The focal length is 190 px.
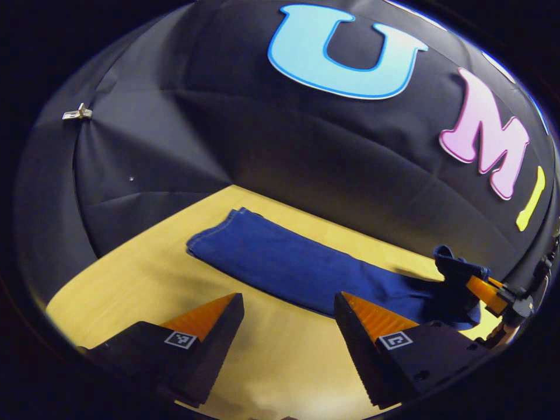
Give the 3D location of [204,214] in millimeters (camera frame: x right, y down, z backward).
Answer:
(-173, 11, -403)

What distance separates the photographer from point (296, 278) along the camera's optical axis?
297 millimetres

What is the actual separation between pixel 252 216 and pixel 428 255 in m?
0.580

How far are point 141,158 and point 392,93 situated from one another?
63.2 cm

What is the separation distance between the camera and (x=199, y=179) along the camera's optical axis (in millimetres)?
513

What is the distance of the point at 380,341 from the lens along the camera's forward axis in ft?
0.195

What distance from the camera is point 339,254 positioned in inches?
15.18

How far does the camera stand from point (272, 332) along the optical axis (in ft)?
0.638

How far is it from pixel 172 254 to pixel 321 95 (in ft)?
1.364

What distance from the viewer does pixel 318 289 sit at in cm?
28.3

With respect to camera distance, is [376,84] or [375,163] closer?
[376,84]

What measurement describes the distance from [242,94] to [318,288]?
461mm

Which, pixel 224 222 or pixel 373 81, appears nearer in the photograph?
pixel 373 81

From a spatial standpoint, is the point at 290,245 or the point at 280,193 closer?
the point at 290,245

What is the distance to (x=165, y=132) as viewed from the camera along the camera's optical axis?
1.318 ft

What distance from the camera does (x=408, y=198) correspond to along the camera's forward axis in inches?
14.48

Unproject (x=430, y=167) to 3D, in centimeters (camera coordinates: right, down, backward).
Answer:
(32.3, -10.7, -29.6)
